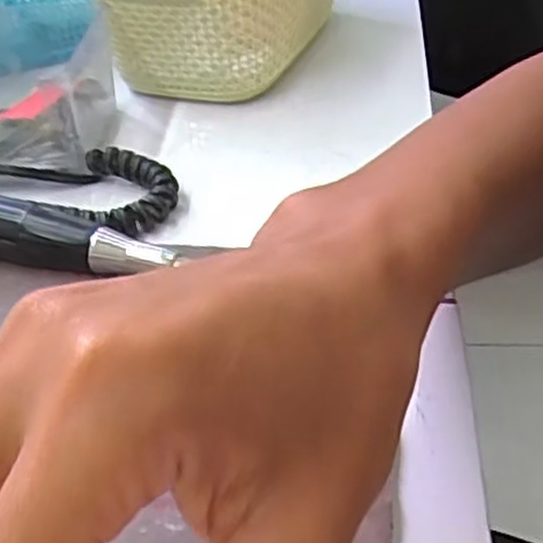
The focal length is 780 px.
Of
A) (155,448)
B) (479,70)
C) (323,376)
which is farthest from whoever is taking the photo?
(479,70)

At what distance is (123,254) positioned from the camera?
31.9cm

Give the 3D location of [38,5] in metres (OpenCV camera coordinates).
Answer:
(-0.147, -0.168, 0.479)

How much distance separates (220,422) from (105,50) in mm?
346

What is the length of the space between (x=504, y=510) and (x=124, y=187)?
85.3 centimetres

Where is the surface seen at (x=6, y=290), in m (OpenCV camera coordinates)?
(-0.113, 0.008, 0.327)

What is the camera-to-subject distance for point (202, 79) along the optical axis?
0.42 metres

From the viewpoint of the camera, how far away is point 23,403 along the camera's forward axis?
0.438 feet

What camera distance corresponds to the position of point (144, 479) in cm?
12.4

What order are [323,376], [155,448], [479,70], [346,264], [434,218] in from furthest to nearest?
[479,70], [434,218], [346,264], [323,376], [155,448]

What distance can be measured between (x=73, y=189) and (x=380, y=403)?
0.872 feet

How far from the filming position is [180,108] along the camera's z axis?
0.44m

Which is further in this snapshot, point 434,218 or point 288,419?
point 434,218

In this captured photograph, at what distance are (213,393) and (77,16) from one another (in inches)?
16.37

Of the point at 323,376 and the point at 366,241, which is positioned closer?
the point at 323,376

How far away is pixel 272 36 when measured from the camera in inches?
16.42

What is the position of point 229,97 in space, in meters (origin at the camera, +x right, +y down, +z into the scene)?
(-0.024, -0.098, 0.435)

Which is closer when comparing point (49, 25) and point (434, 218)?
point (434, 218)

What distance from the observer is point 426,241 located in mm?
194

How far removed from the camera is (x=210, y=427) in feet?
0.43

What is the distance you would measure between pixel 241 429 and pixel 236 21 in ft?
0.99

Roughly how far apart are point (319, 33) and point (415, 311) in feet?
1.08

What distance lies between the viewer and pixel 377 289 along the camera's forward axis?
0.18 meters
